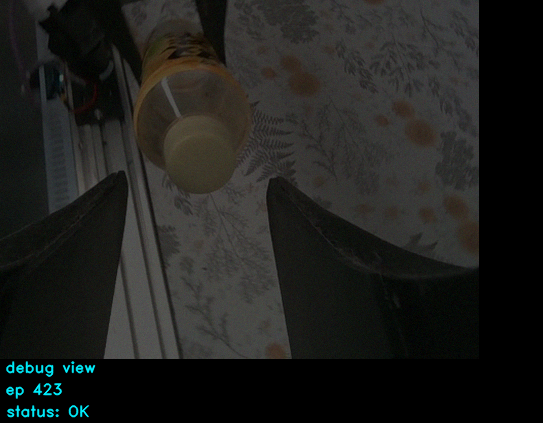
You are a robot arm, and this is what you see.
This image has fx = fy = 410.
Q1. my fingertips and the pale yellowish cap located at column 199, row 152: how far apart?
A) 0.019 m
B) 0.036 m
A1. A)

